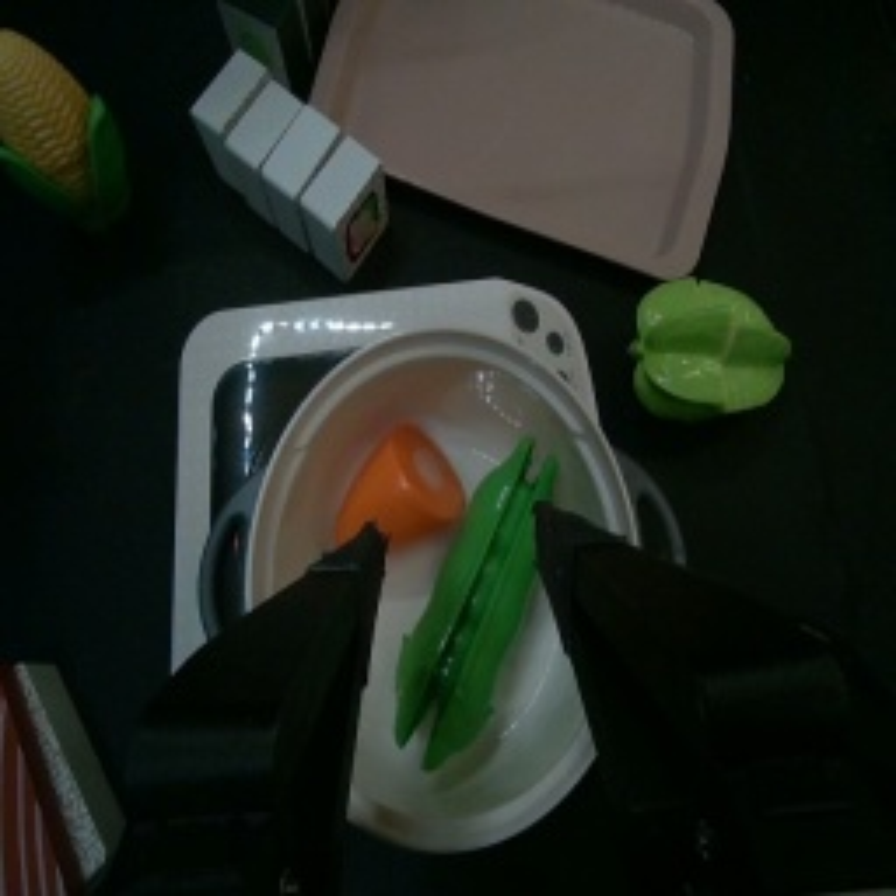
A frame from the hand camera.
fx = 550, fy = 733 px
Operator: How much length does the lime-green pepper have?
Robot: Approximately 2.7 inches.
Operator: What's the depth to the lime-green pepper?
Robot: 9.1 inches.
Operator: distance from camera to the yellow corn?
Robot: About 9.0 inches from the camera.
